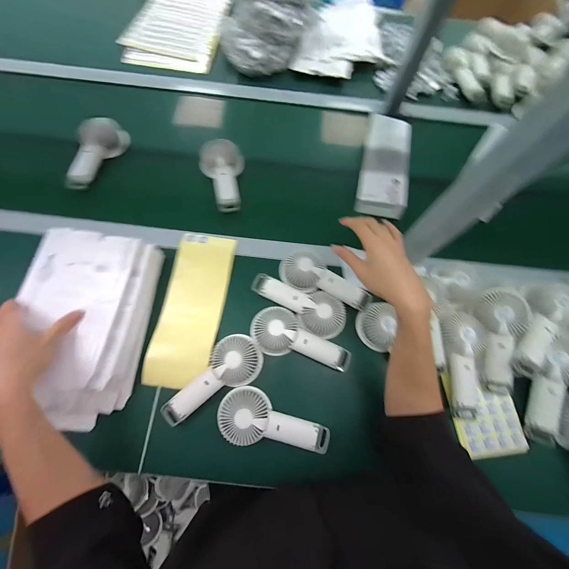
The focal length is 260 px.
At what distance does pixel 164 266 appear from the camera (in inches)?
20.37

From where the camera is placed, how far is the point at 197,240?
0.553 m

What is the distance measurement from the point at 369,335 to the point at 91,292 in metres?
0.490

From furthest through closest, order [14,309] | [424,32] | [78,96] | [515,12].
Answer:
[515,12] > [78,96] > [424,32] > [14,309]

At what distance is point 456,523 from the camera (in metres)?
0.367

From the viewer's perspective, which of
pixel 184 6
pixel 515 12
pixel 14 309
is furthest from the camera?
pixel 515 12

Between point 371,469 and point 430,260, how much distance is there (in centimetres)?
39.3

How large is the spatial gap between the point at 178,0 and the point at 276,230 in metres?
0.738

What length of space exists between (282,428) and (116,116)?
89.3 cm

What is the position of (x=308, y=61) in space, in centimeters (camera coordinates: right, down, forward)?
(6.4, -59.6, 70.4)

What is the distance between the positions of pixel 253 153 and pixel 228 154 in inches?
14.71

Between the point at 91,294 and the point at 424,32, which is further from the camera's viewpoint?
the point at 424,32

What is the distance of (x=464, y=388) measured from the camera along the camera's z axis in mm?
451

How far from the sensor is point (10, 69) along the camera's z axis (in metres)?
0.595

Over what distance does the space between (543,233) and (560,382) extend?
0.804 feet

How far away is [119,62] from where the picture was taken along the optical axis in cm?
68.4

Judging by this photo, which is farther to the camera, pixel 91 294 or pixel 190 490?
pixel 190 490

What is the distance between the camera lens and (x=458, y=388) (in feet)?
1.492

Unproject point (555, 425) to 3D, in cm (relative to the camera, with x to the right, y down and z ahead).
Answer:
(44.3, 23.0, 42.9)

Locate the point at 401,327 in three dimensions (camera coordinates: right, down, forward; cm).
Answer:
(15.9, 5.8, 35.6)

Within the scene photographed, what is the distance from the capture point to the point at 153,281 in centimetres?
49.6

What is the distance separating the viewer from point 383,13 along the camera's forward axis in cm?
75.1

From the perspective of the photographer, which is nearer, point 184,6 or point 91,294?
point 91,294
